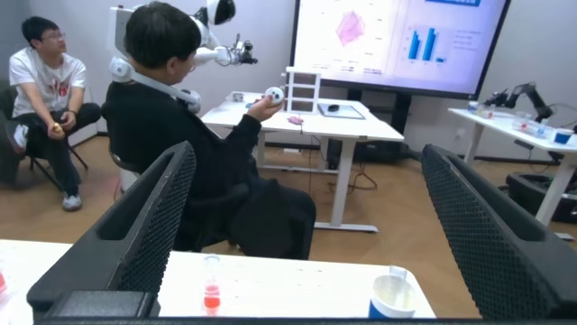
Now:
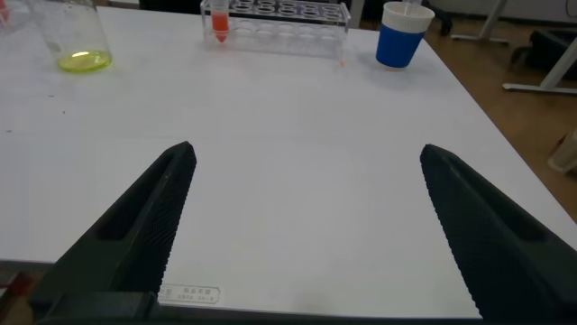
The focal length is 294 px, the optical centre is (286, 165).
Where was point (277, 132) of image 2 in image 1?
out of view
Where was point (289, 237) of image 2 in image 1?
out of view
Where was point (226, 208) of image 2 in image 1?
out of view
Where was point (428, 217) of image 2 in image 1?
out of view
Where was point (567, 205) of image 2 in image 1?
out of view
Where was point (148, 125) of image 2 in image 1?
out of view
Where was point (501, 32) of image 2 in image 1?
[480, 169]
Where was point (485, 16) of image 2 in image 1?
[462, 156]
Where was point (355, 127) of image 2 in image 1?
out of view
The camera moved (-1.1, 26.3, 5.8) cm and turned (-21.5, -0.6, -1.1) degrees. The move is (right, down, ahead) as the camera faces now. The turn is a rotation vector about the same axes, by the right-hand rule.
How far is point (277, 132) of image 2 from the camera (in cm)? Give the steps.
Same point in image 1: out of view, so can't triangulate
Estimated depth: about 35.5 cm
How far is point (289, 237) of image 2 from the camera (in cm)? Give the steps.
Same point in image 1: out of view, so can't triangulate
Estimated depth: about 25.3 cm
